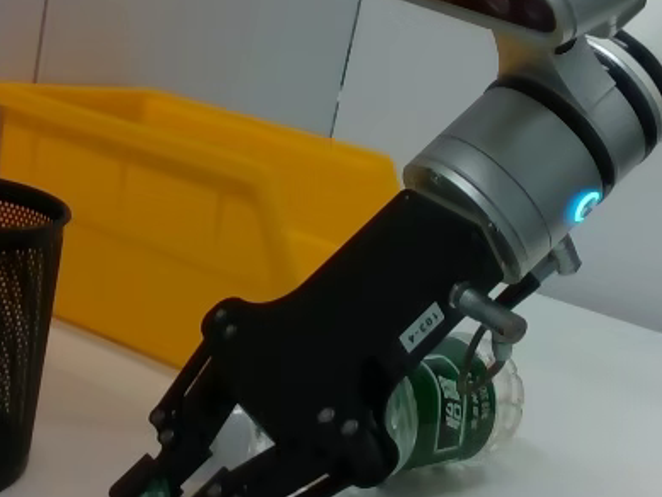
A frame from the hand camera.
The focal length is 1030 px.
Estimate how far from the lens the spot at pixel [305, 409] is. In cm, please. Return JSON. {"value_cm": 31.3}
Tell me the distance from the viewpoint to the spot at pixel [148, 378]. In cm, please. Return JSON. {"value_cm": 52.2}
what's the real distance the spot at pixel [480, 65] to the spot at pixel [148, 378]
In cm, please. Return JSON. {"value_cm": 48.5}
